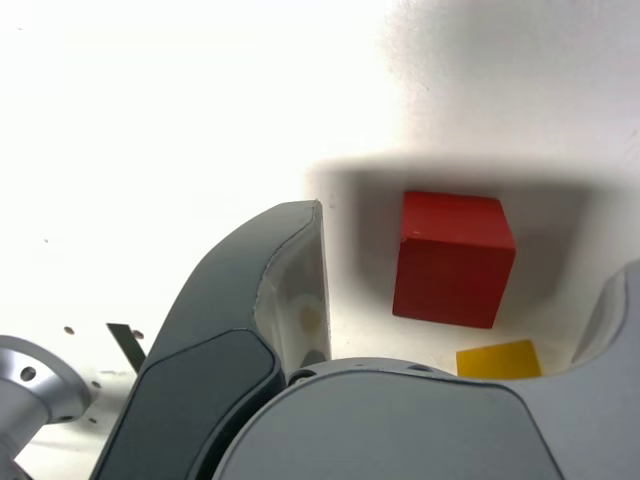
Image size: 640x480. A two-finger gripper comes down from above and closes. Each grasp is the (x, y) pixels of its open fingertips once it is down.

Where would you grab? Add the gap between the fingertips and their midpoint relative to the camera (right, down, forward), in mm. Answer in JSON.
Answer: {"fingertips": [[375, 236], [519, 252]], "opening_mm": 62, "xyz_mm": [57, 2, 174]}

